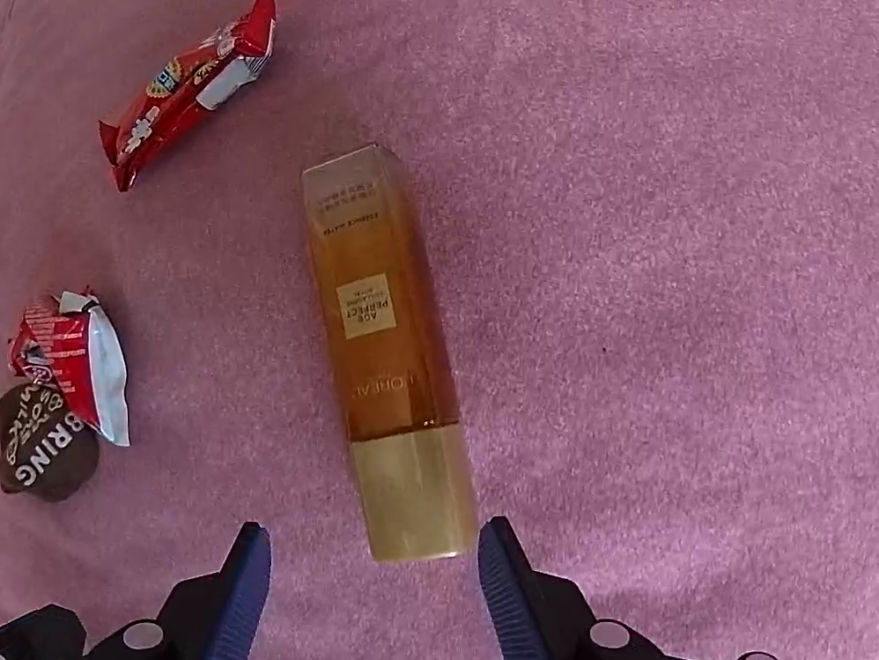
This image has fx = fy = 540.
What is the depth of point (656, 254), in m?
0.134
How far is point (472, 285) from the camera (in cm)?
15.9
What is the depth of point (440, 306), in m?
0.163
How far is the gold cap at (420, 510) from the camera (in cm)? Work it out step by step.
Actual span ≈ 3.5 cm
Edges: (405, 433), (430, 559)
Apparent span = √((430 - 405)² + (559 - 433)²) = 128 px
Distance from the camera = focal length × actual span / apparent span = 540 × 3.5 / 128 = 14.8 cm
